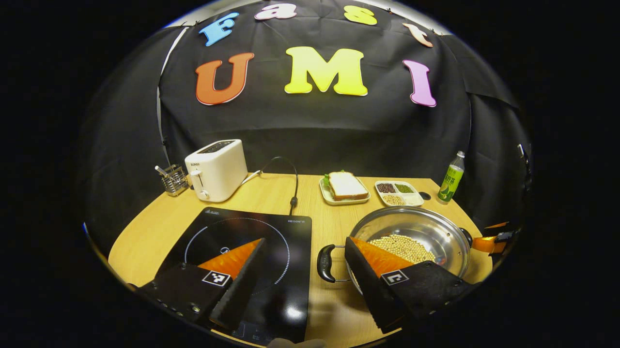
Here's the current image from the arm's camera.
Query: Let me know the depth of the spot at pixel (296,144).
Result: The camera is 60.1 cm from the spot at pixel (296,144).
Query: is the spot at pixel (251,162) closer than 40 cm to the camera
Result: No
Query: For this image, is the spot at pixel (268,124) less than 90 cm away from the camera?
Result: Yes
